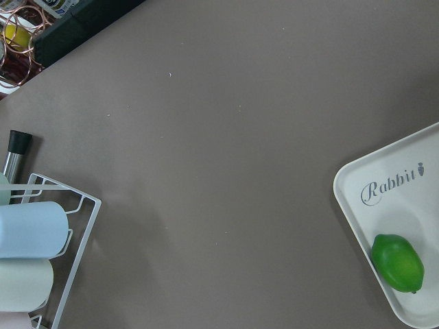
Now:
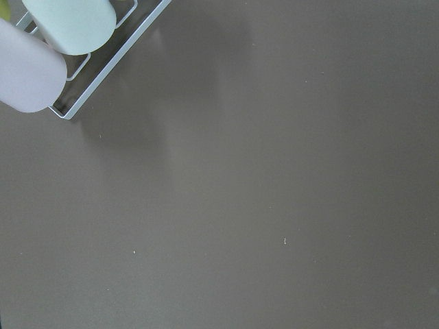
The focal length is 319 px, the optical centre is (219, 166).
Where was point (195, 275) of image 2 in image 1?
out of view
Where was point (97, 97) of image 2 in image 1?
[69, 307]
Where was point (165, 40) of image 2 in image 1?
[103, 246]
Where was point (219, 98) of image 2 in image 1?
[156, 279]
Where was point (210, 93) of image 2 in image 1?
[148, 277]
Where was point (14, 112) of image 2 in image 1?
out of view
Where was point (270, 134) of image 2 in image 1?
[204, 296]
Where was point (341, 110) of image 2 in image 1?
[251, 257]
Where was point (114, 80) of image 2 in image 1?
[77, 290]
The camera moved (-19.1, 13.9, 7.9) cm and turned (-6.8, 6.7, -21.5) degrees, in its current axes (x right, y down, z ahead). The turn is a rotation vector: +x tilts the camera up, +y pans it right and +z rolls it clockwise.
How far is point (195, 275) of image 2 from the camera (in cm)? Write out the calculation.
Match in image 1: out of view, so can't triangulate
Depth by eye ≈ 38.8 cm
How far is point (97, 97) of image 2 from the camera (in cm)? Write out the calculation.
Match in image 1: (69, 307)
Lens distortion: small
Corrected for the turn = (69, 307) rotated by (6.8, -6.7, 21.5) degrees = (-9, 200)
Shift in x = -9 − 97 = -106 px
Pixels from centre = -9 − 219 = -228 px
Depth = (focal length × move right − pixels from centre × move ahead) ÷ shift = (319 × (-19.1) − (-228) × 7.9) ÷ (-106) = (-6092.9 − (-1801.2)) ÷ (-106) = -4291.7 ÷ (-106) = 40.5 cm
